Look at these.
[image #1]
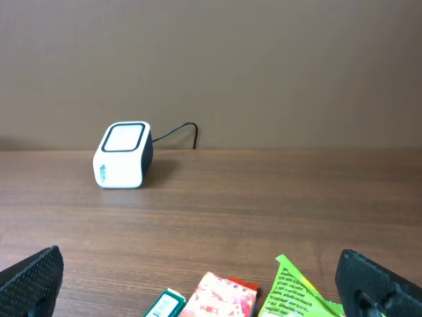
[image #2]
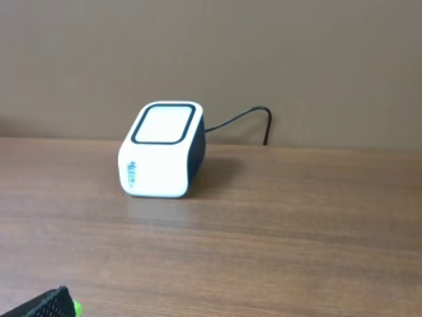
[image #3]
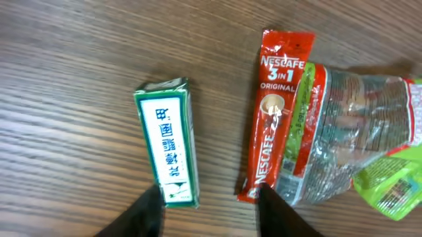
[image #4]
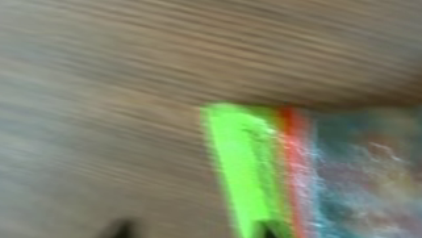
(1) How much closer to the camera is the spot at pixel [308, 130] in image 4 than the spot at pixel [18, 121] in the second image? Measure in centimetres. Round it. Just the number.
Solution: 62
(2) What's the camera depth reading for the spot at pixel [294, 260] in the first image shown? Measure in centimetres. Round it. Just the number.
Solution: 33
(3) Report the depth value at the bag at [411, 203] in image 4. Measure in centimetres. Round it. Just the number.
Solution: 15
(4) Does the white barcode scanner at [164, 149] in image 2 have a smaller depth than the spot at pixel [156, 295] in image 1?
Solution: No
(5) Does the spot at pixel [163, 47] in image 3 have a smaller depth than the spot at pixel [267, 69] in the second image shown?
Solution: Yes
